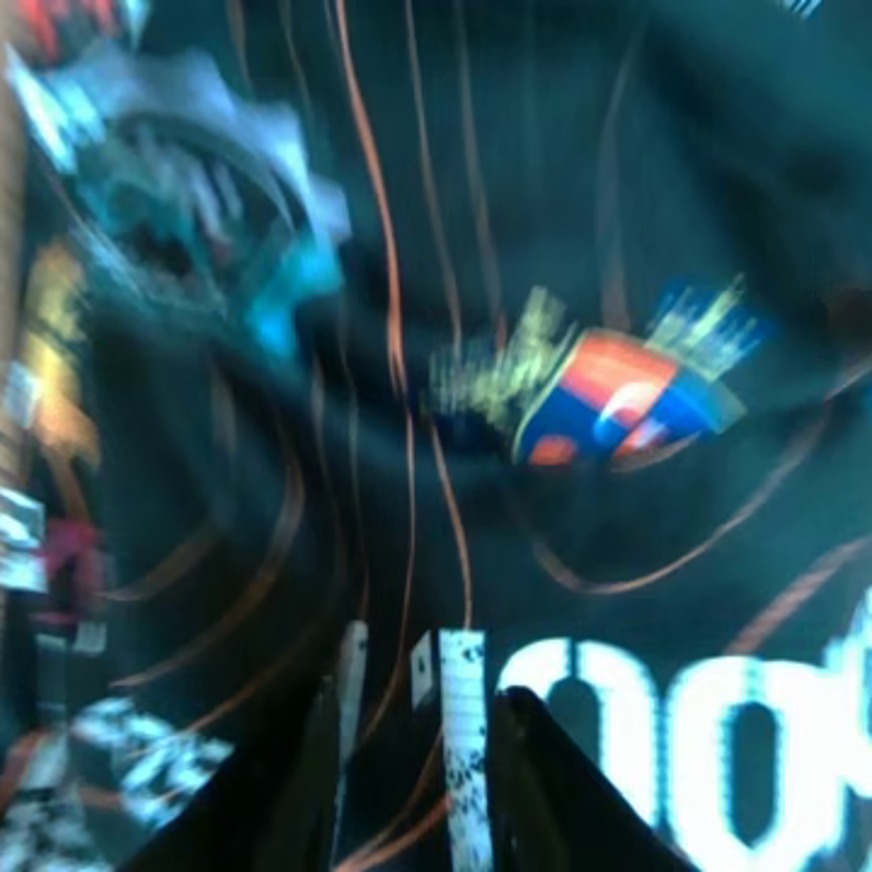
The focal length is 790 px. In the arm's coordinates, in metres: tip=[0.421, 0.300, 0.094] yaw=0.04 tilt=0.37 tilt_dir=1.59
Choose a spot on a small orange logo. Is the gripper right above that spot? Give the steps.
Small orange logo: pixel (614, 398)
Where the gripper would land: (412, 551)
Offset right in the image ≈ 0.045 m
Offset up in the image ≈ 0.036 m
Image right, in the arm's axes = (cos(yaw), sin(yaw)) = (cos(0.04), sin(0.04)) = (0.999, 0.040)
Image up, in the arm's axes = (-sin(yaw), cos(yaw)) = (-0.040, 0.999)
Move = offset right * image right + offset up * image up = 0.045 * (0.999, 0.040) + 0.036 * (-0.040, 0.999) = (0.044, 0.038) m
Target = tip + move = (0.421, 0.300) + (0.044, 0.038) = (0.465, 0.338) m
Distance to move = sqrt(0.044^2 + 0.038^2) = 0.058 m
Lined up (within 0.02 m)? 0.058 >= 0.02, so no
